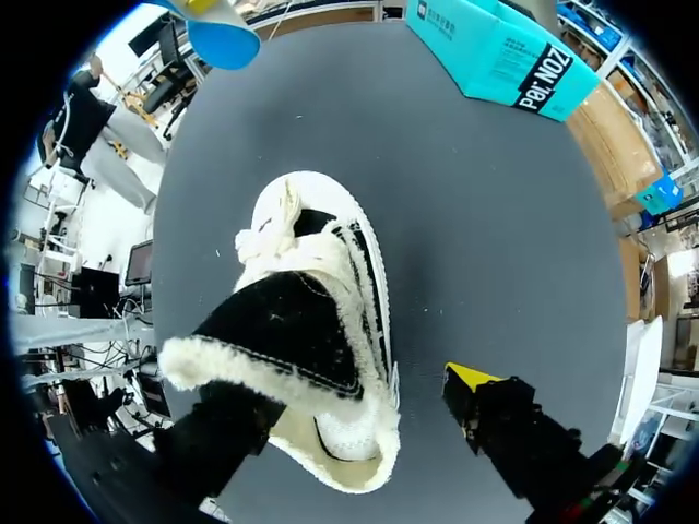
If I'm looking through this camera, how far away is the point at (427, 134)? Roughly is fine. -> approximately 21 cm
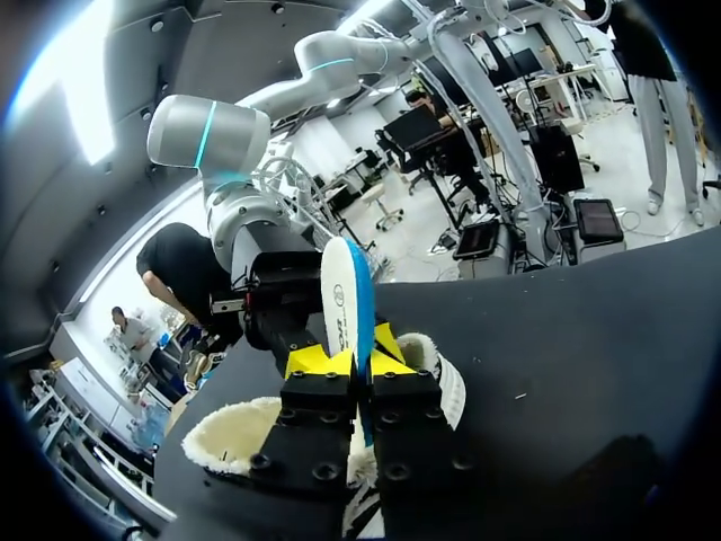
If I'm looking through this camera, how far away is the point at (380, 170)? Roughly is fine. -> approximately 540 cm
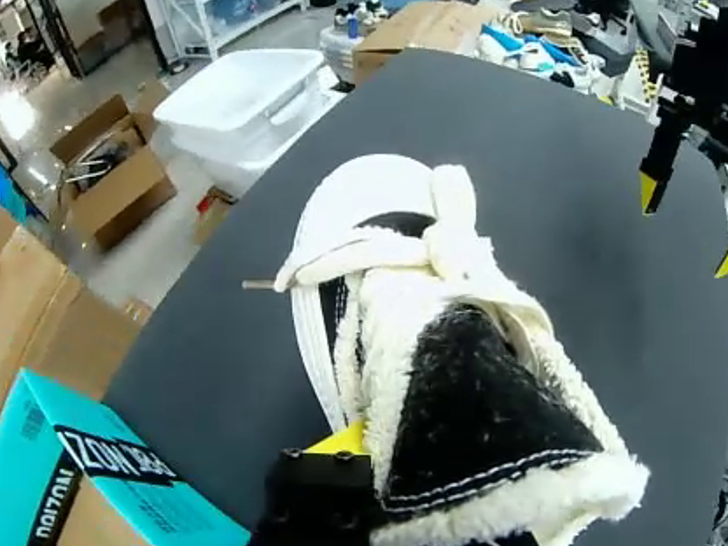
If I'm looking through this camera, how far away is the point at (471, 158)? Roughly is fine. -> approximately 47 cm
